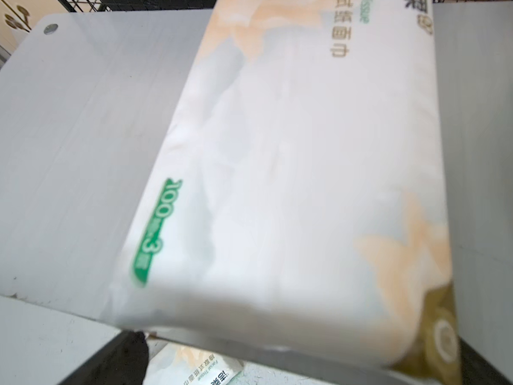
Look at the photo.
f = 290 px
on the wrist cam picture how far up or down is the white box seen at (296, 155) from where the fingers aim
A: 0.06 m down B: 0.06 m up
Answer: B
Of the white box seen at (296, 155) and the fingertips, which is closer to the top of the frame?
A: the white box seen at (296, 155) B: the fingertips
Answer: A
